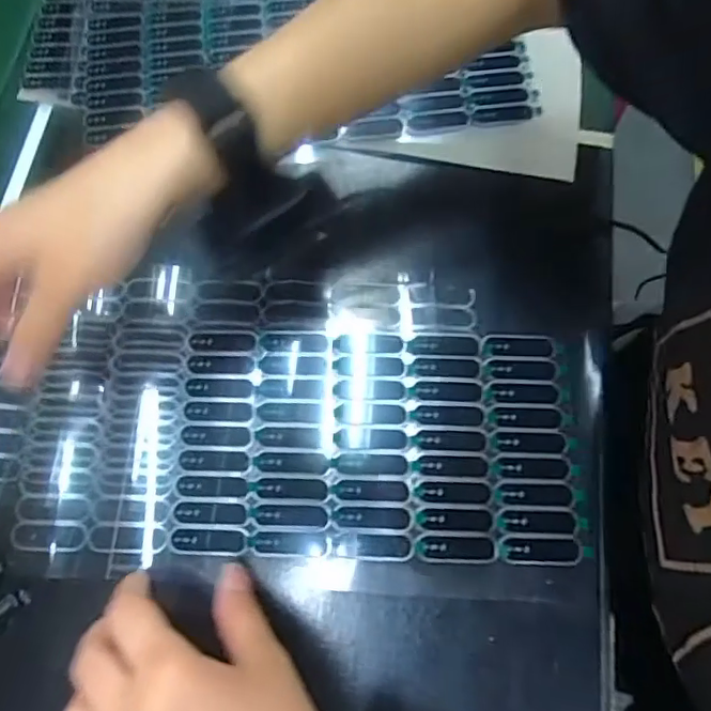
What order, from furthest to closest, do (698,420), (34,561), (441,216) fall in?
(441,216)
(34,561)
(698,420)

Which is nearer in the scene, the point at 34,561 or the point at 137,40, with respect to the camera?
the point at 34,561

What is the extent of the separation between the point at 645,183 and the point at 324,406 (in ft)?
0.866

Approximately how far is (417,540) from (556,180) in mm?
233

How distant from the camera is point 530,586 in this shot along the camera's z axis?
31.4 centimetres

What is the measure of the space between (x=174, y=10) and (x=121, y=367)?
258mm

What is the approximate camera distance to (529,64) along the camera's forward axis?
1.295 feet

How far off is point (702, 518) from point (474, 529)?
111 millimetres

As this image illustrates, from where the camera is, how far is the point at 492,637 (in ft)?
1.011

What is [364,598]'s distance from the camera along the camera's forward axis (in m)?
0.306

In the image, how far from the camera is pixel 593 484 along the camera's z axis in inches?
13.03

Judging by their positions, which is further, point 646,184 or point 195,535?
point 646,184

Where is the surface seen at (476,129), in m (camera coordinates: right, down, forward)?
(0.077, -0.145, 0.386)

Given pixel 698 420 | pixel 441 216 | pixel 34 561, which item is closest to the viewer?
pixel 698 420

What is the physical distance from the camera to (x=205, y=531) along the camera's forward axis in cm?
30.9

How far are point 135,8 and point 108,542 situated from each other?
0.354m

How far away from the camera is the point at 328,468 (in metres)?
0.322

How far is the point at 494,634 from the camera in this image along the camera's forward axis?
1.012 feet

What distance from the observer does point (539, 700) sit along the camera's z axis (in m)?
0.304

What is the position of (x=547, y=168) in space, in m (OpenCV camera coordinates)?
(0.119, -0.118, 0.384)

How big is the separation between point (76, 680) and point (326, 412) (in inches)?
6.43

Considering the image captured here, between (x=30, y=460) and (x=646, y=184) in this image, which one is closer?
(x=30, y=460)

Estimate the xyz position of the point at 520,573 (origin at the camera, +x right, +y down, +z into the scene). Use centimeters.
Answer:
(7.9, 10.6, 31.5)
